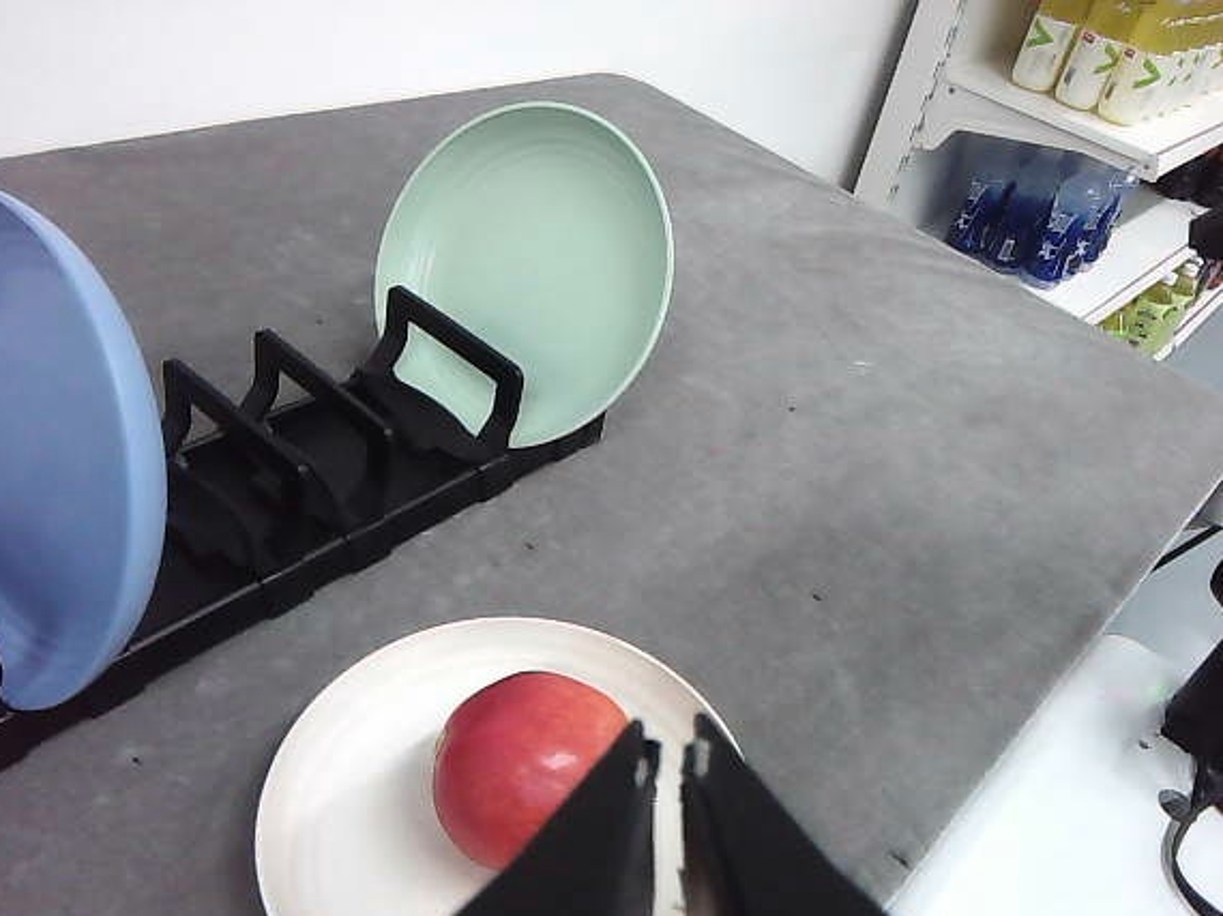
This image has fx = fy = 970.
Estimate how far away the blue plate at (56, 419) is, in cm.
35.5
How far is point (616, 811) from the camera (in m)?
0.10
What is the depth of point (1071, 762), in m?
0.52
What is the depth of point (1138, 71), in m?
1.47
